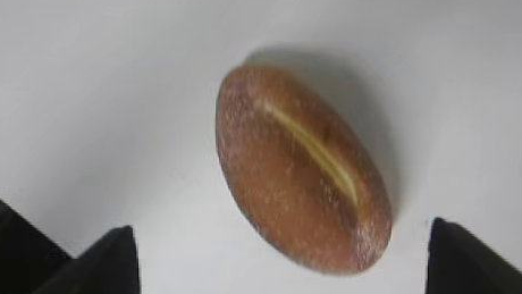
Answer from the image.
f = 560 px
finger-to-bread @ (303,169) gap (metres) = 0.12
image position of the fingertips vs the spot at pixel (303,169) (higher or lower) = lower
